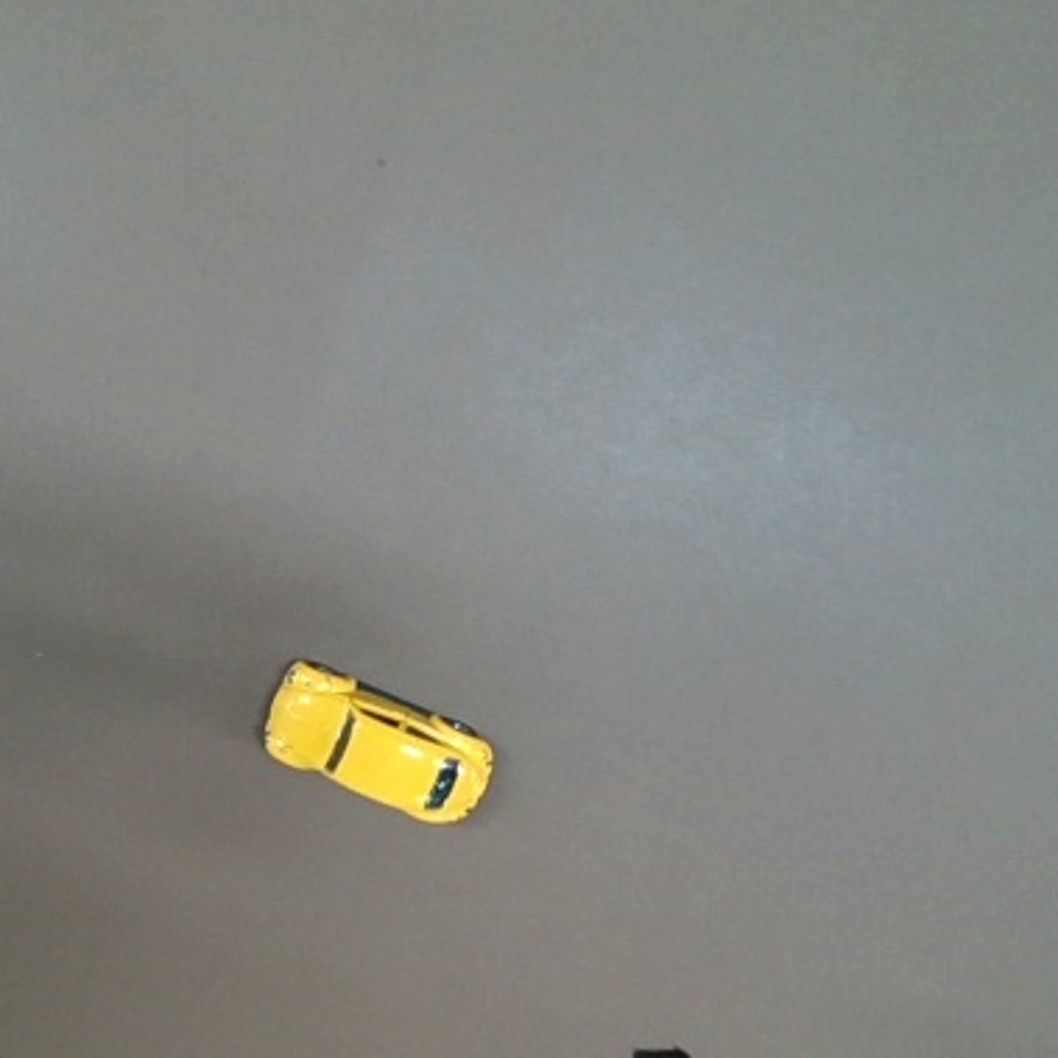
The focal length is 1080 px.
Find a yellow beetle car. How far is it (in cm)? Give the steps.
Position in the image: (392, 752)
Endpoints: (275, 702), (484, 789)
Apparent size = √((484 - 275)² + (789 - 702)²) = 226 px
True size ≈ 10.3 cm
Distance = focal length × true size / apparent size = 1080 × 10.3 / 226 = 49.2 cm
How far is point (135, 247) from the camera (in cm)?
48.3
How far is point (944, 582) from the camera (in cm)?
47.8
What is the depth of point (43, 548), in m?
0.52
